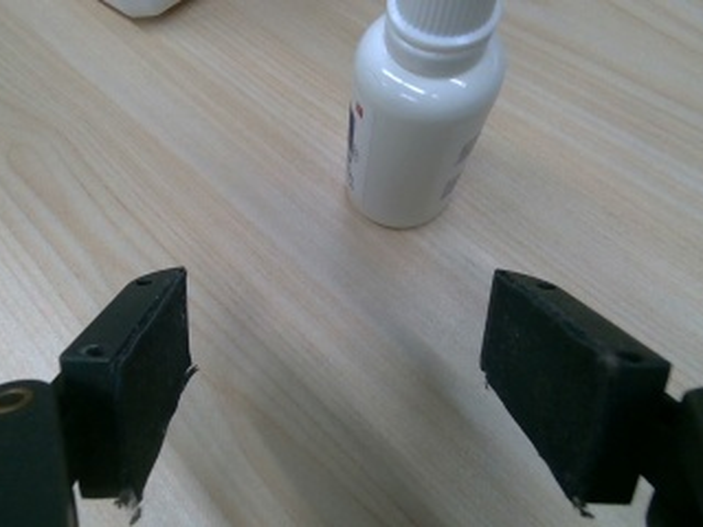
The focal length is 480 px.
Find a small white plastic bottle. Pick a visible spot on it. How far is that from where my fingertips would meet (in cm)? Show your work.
Where the fingertips would meet: pixel (327, 291), depth ≈ 11.2 cm
Small white plastic bottle: pixel (431, 66), depth ≈ 8.9 cm
Ahead = object depth − fingertip depth = 8.9 − 11.2 = -2.3 cm
Right of the fingertips ≈ 1.8 cm
Down from the fingertips ≈ -4.3 cm
Total distance = √(ahead² + right² + down²) = √((-2.3)² + 1.8² + (-4.3)²) = 5.2 cm
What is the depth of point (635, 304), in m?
0.126
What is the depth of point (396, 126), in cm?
9.9
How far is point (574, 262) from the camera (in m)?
0.131
